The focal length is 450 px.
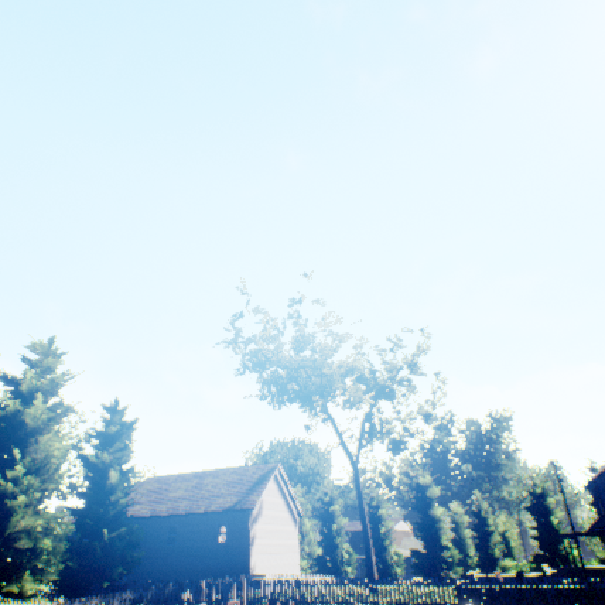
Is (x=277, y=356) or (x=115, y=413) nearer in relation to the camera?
(x=115, y=413)

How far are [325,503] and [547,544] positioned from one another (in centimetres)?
2243

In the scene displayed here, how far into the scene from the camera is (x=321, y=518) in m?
51.4

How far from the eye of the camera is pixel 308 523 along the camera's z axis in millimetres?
71834

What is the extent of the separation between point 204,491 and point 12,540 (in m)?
22.6

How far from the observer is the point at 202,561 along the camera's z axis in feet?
116

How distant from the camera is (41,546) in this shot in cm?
1887

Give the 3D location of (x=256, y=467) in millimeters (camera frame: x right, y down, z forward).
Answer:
(-4610, 16129, 42325)

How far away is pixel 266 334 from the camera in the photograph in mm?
36082

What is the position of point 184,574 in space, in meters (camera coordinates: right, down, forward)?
(-9.90, 22.74, 35.52)

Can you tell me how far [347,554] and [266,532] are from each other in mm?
15824

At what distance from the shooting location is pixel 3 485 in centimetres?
2011

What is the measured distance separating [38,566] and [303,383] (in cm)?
2493

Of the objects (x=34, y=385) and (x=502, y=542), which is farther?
(x=502, y=542)

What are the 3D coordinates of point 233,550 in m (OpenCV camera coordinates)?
(-5.66, 20.19, 34.93)

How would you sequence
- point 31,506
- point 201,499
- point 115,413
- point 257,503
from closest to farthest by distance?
point 31,506 < point 115,413 < point 257,503 < point 201,499

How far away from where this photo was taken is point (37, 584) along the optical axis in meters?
18.6

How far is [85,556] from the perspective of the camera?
24417 mm

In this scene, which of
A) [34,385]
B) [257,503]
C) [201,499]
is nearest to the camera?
[34,385]

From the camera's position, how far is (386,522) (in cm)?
4990

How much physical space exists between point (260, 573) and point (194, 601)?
40.2 feet

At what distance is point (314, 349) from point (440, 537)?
2762cm

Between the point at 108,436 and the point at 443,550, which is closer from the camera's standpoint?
the point at 108,436
